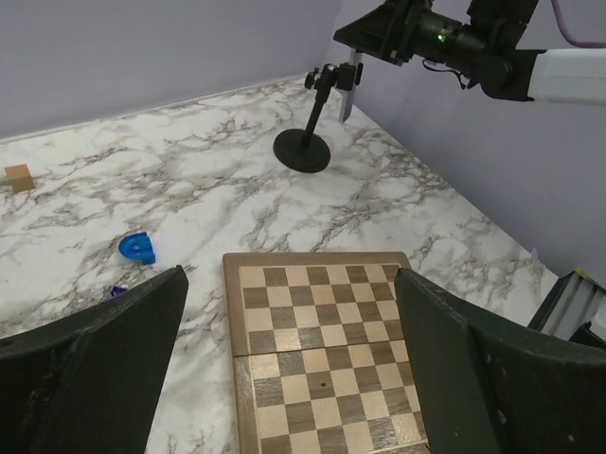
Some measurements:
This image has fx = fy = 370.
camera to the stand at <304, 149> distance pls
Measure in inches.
27.8in

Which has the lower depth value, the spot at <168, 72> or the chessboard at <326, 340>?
the chessboard at <326, 340>

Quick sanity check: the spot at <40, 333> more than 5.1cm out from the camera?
yes

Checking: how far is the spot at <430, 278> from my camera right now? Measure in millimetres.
615mm

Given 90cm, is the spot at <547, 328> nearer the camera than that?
yes

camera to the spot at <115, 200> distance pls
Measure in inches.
21.1in

